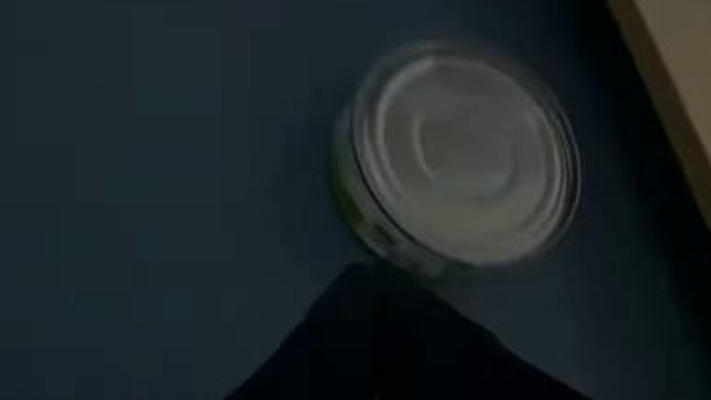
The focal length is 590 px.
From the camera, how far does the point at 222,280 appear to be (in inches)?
7.60

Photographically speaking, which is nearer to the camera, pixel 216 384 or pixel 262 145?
pixel 216 384

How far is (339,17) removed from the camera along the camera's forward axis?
0.246m

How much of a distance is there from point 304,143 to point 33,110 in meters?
0.093

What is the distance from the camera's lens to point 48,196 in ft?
0.601

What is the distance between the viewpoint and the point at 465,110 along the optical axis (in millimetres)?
212

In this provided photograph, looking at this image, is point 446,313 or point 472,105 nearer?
point 446,313

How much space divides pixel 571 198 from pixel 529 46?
94 millimetres

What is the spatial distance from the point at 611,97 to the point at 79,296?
240 millimetres

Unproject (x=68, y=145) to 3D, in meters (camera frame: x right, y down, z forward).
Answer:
(-0.095, -0.018, 0.190)

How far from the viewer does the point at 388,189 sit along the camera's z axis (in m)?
0.190

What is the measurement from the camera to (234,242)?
0.199 metres

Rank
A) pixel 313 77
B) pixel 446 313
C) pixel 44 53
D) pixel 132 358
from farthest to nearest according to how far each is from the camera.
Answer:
pixel 313 77, pixel 44 53, pixel 132 358, pixel 446 313

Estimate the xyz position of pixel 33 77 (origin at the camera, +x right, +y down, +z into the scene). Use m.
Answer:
(-0.109, -0.042, 0.194)

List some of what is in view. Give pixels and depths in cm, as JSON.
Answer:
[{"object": "silver-lidded tin", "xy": [465, 156], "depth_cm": 20.5}]

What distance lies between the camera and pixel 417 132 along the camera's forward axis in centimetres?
20.2

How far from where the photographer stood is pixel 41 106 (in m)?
0.192

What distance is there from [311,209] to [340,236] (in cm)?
1.4
